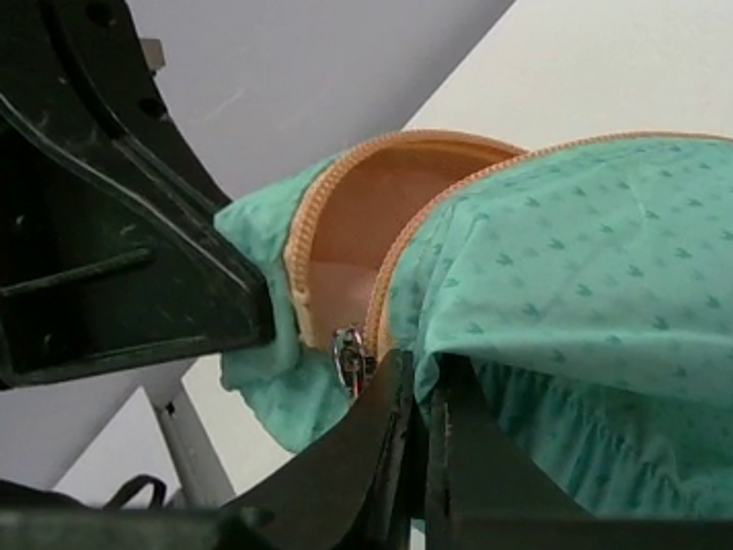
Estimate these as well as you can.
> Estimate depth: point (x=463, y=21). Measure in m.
About 0.852 m.
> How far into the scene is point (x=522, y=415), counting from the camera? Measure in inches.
That's 5.6 in.
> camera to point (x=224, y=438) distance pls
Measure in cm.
I'd say 67.2 cm.
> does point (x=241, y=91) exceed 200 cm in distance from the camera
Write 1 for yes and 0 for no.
0
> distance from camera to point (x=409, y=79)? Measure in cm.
Point (x=409, y=79) sits about 84.7 cm away.
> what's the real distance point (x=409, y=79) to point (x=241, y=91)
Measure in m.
The distance is about 0.177 m.
